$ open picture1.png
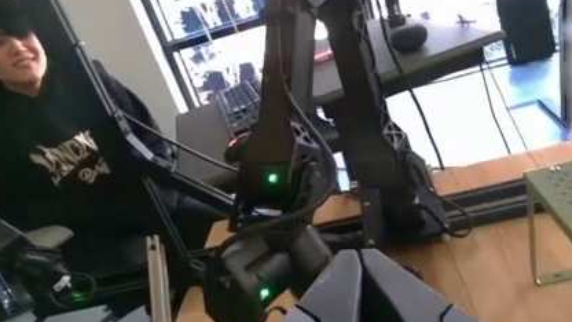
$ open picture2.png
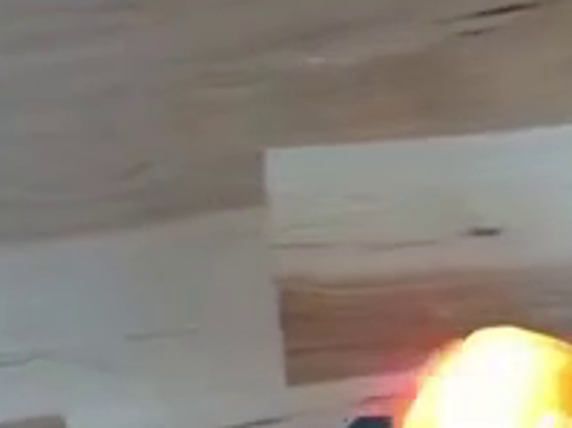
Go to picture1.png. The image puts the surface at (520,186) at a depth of 66.0 centimeters.
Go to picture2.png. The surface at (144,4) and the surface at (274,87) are 2.6 centimeters apart.
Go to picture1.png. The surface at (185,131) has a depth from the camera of 127.6 centimeters.
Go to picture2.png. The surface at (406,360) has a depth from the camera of 17.4 centimeters.
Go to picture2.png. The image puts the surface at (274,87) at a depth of 17.2 centimeters.
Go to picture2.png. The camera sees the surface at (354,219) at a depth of 17.3 centimeters.
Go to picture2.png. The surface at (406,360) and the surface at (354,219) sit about 2.8 centimeters from each other.
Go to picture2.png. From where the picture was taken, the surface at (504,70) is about 17.4 centimeters away.
